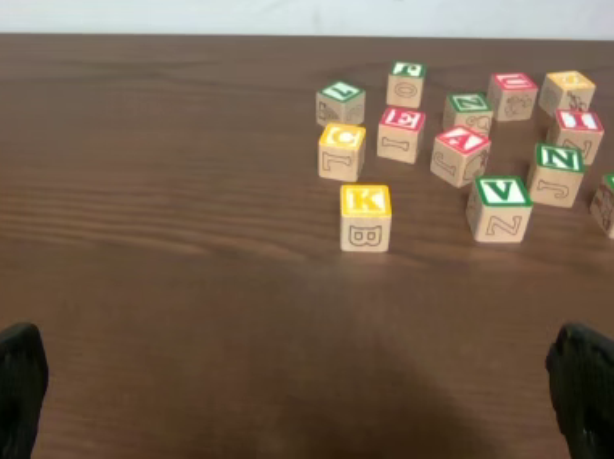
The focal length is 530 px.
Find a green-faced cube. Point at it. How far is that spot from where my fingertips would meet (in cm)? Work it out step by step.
Where the fingertips would meet: at (287, 354), depth ≈ 9.5 cm
Green-faced cube: at (558, 166), depth ≈ 34.4 cm
Forward = object depth − fingertip depth = 34.4 − 9.5 = 24.9 cm
Right of the fingertips ≈ 17.6 cm
Down from the fingertips ≈ -3.6 cm
Straight-line distance = √(forward² + right² + down²) = √(24.9² + 17.6² + (-3.6)²) = 30.7 cm
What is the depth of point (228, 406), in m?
0.251
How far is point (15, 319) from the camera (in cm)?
29.7
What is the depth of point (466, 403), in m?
0.248
